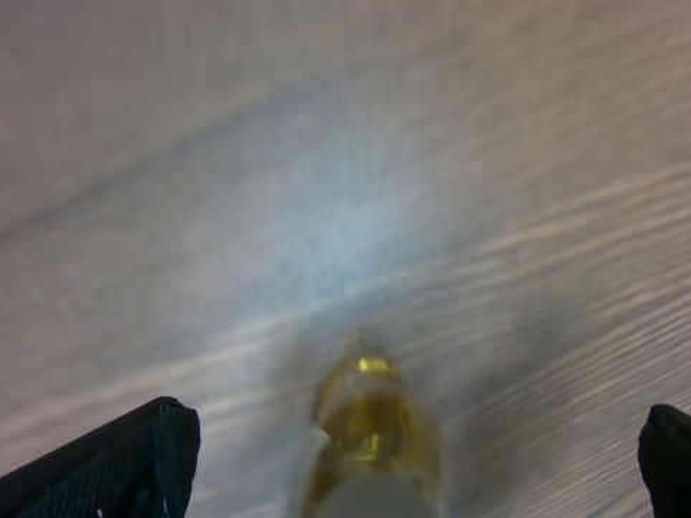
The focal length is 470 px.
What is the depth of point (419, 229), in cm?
26.3
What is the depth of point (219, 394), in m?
0.240
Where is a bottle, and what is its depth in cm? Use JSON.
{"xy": [376, 458], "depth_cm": 24.5}
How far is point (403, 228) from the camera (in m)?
0.262
